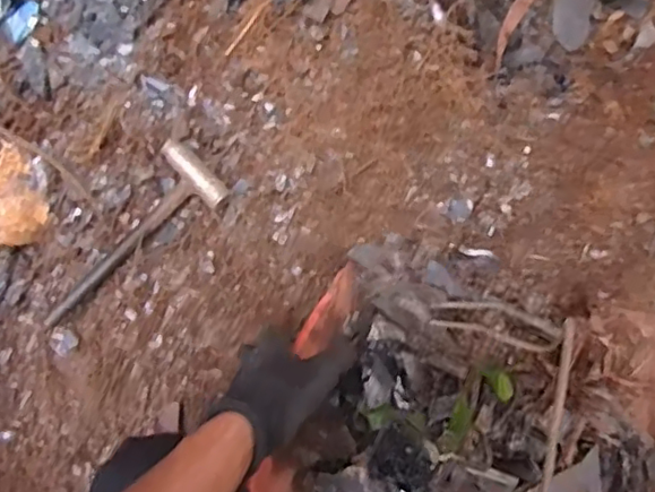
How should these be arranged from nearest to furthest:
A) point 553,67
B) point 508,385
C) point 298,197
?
1. point 508,385
2. point 298,197
3. point 553,67

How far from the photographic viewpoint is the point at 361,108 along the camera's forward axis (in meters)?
0.695

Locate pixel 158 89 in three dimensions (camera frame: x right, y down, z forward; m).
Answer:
(-0.171, -0.157, 0.700)

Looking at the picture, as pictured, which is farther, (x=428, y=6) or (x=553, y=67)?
(x=553, y=67)

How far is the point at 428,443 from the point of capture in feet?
2.007

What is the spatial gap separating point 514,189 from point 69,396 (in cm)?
53.0

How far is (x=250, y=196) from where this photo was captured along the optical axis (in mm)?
700

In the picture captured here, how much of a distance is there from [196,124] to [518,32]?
0.361m

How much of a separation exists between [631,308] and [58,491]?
0.635 meters

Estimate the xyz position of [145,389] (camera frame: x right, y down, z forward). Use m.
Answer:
(-0.188, 0.148, 0.698)

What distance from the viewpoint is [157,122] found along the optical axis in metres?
0.702

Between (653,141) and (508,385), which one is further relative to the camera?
(653,141)

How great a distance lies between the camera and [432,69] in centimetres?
70.9

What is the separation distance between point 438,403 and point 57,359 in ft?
1.328

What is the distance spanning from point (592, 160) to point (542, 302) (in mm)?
172

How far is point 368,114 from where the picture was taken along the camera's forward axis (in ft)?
2.287

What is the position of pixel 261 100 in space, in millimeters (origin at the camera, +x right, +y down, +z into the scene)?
(-66, -145, 698)

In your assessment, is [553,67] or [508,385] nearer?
[508,385]

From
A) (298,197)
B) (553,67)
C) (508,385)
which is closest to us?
(508,385)

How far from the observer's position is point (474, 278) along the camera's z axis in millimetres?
728

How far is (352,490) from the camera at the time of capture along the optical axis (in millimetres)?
655

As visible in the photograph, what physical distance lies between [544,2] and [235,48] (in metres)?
0.348

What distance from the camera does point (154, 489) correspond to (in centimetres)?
43.6
